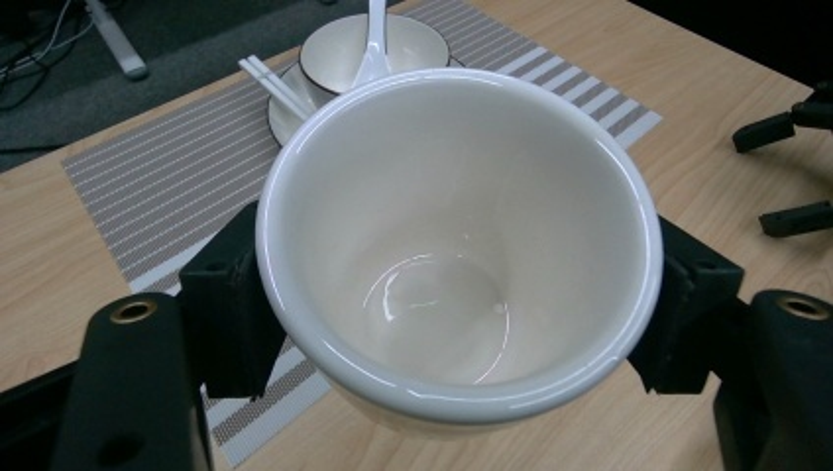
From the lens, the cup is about 13 cm away.
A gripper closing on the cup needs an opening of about 7 cm.
